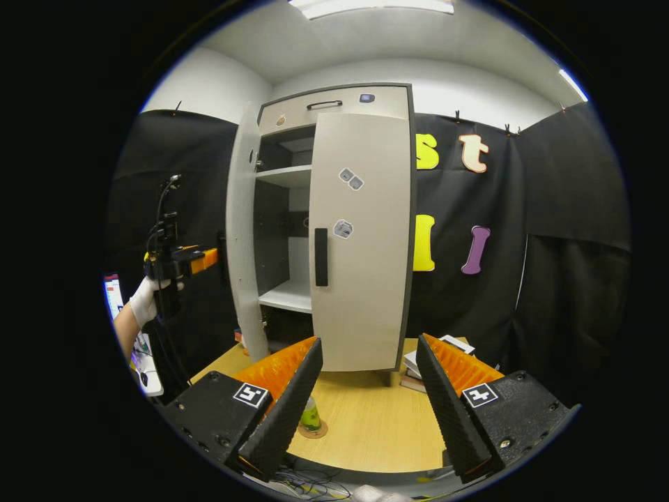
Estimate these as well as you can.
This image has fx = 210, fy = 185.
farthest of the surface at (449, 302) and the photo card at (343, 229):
surface at (449, 302)
